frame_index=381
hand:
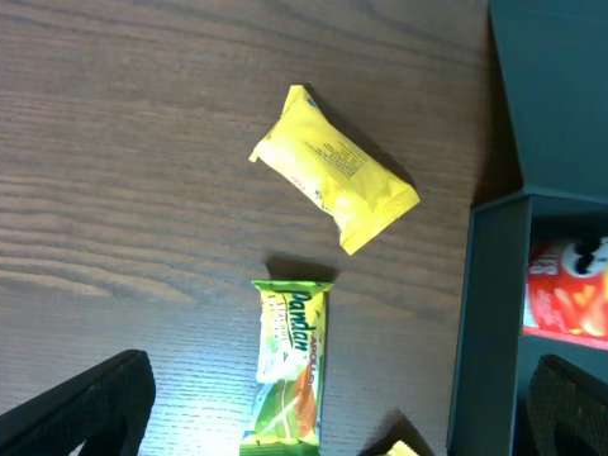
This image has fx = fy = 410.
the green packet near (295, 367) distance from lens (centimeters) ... 27.5
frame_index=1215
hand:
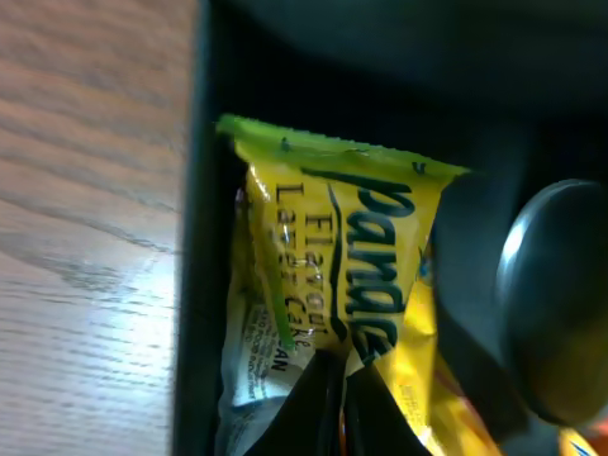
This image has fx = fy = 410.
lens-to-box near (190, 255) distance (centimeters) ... 14.9
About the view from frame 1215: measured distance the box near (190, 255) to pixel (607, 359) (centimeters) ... 12.5
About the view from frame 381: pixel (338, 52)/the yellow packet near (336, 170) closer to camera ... yellow packet near (336, 170)
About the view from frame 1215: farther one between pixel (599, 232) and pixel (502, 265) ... pixel (502, 265)
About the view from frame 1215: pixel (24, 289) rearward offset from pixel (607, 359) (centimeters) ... 7.6
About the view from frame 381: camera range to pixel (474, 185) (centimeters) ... 30.5
